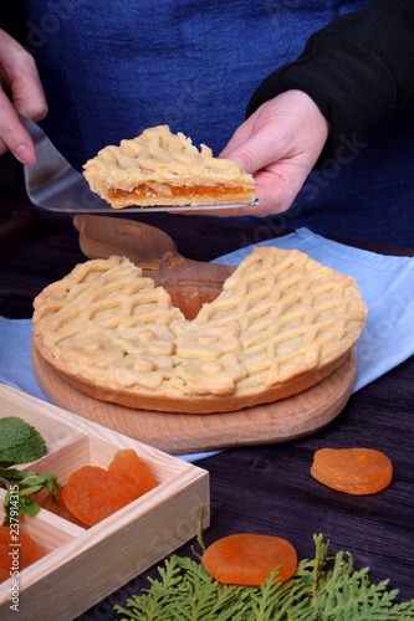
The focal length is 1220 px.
In three-dimensional space, how far apart are the lattice crust pie at (x=208, y=349) and the round wooden board at (x=210, y=424)?

approximately 2 inches

I'd like the distance from the camera to the dried apricot at (x=249, y=559).

approximately 27 inches

Determine whether the surface at (x=277, y=304) is located at a distance greater than 20 inches from the camera.

yes

What's the depth of the cake server at (x=72, y=184) in this frame?

approximately 35 inches

Camera-wise, the surface at (x=112, y=244) or the lattice crust pie at (x=208, y=349), which is closer?

the lattice crust pie at (x=208, y=349)

Give me the depth of the round wooden board at (x=210, y=424).

approximately 31 inches

Between the cake server at (x=72, y=184) and the dried apricot at (x=249, y=559), how far is it?

approximately 13 inches

What's the camera's distance to the slice of pie at (x=165, y=173)?

approximately 34 inches

